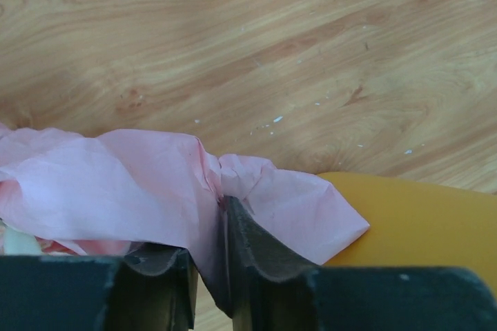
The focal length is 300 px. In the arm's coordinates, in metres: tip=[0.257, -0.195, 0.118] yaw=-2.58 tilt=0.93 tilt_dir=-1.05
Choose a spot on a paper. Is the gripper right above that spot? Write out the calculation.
Paper: pixel (96, 193)
Where the gripper would land: (214, 203)
Offset right in the picture: about -0.047 m
Offset up in the picture: about 0.006 m
Picture right, in the arm's axes = (cos(yaw), sin(yaw)) = (cos(-2.58), sin(-2.58)) = (-0.846, -0.533)
Picture up, in the arm's axes = (-sin(yaw), cos(yaw)) = (0.533, -0.846)
Move = offset right * picture right + offset up * picture up = -0.047 * (-0.846, -0.533) + 0.006 * (0.533, -0.846) = (0.043, 0.020) m
Goal = tip + move = (0.257, -0.195) + (0.043, 0.020) = (0.300, -0.175) m
Length of the move = sqrt(0.043^2 + 0.020^2) = 0.047 m
Lined up (within 0.02 m)? 0.047 >= 0.02, so no
